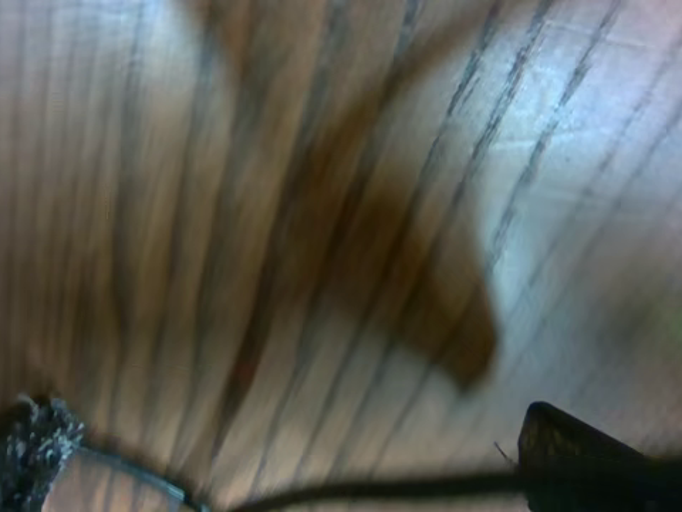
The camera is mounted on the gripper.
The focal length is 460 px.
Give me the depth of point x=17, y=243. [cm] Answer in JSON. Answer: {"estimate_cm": 8}
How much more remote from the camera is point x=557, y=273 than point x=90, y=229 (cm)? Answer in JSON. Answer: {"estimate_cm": 2}
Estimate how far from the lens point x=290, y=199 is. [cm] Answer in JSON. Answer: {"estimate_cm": 8}
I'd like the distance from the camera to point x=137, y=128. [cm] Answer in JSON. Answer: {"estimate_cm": 7}
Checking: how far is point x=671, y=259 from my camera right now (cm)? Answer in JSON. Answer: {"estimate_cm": 10}
